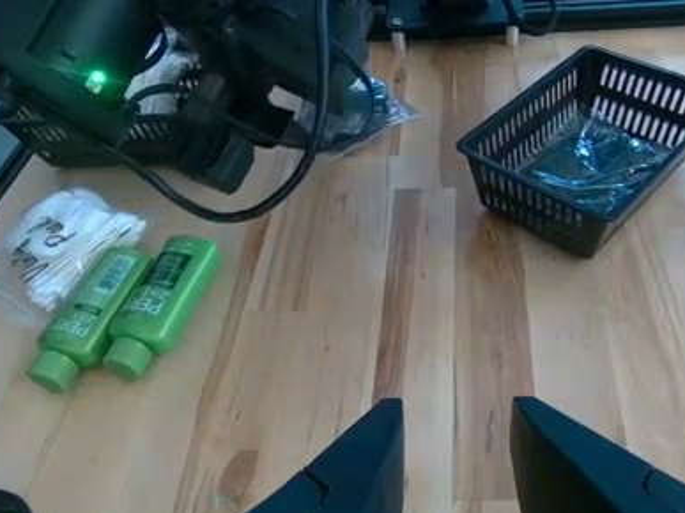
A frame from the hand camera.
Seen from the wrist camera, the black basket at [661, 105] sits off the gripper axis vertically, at 0.06 metres up.
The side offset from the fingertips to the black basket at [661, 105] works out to 0.16 metres right.
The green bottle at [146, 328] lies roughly 0.27 metres from the fingertips.
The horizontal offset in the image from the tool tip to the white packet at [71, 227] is 0.24 metres left.
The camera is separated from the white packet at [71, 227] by 0.38 metres.
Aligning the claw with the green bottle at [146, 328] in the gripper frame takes 0.16 metres left and 0.06 metres down.
